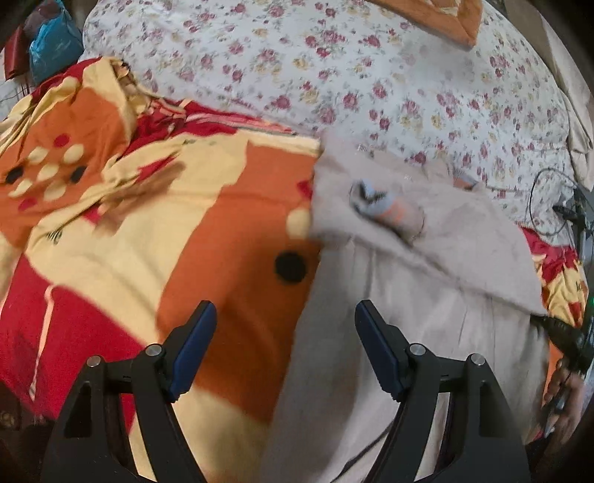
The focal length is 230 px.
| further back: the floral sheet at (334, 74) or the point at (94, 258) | the floral sheet at (334, 74) |
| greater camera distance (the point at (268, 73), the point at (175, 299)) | the point at (268, 73) |
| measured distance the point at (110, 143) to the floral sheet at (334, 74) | 36 centimeters |
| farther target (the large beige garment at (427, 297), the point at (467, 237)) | the point at (467, 237) |
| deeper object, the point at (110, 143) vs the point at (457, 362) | the point at (110, 143) |
